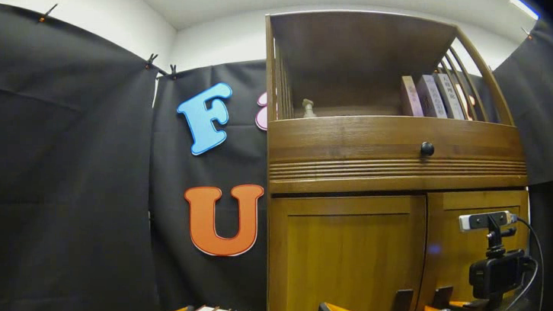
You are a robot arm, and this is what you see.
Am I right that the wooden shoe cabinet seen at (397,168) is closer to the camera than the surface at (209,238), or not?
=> yep
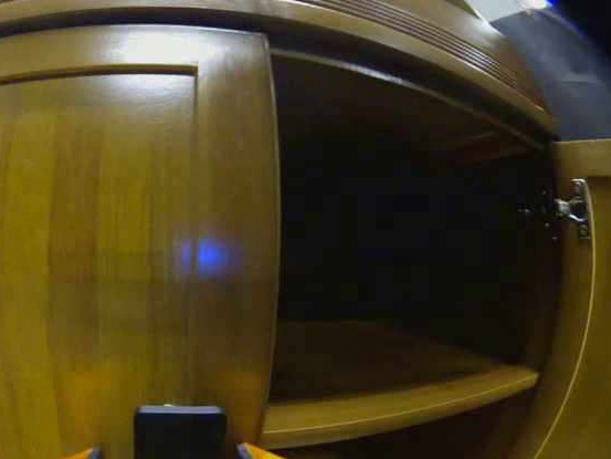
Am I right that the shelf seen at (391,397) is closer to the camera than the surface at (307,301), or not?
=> yep
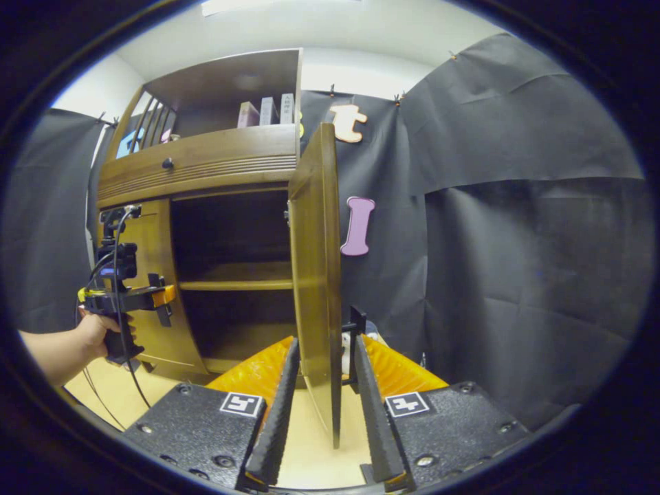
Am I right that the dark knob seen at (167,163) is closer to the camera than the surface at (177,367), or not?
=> yep
